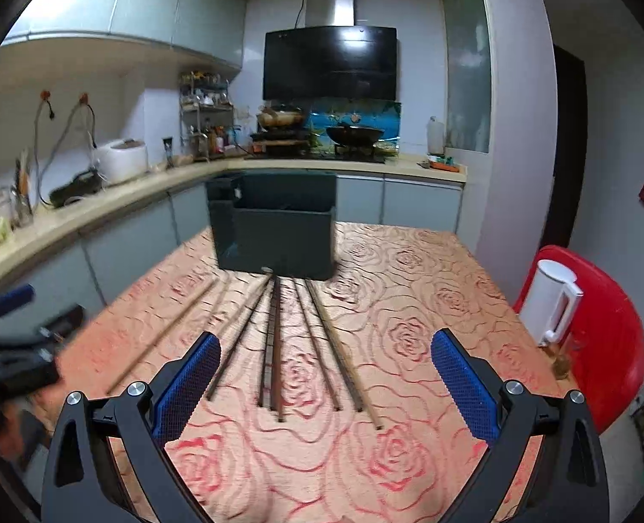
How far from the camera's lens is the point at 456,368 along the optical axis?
8.4 cm

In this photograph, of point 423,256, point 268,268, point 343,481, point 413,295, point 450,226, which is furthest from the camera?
point 450,226

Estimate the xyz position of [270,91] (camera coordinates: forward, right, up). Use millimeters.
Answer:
(1408, -333, 1098)

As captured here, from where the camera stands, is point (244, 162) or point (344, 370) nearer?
point (344, 370)

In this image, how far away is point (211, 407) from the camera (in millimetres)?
206

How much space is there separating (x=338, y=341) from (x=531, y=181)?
3.230 feet

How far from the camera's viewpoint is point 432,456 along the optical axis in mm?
161

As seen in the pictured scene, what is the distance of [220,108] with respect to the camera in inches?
55.20

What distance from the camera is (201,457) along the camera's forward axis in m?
0.156

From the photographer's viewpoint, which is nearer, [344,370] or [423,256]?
[344,370]

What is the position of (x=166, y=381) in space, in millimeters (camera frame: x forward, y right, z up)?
(71, -53, -41)

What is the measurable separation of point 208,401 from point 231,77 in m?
2.015

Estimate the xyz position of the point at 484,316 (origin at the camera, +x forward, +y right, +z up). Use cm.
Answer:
(32.8, 24.0, -8.1)

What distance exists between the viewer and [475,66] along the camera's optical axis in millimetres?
768

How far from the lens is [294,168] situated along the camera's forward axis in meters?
1.199

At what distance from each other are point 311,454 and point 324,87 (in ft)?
5.579

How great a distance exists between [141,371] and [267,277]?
0.820ft

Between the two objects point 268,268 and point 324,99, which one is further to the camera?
point 324,99

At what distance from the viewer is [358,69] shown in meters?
1.257

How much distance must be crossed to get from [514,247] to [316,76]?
4.721 feet

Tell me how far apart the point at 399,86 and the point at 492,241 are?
3.797 feet

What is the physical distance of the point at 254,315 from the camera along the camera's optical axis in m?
0.339

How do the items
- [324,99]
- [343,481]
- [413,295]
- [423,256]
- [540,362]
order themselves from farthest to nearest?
1. [324,99]
2. [423,256]
3. [413,295]
4. [540,362]
5. [343,481]
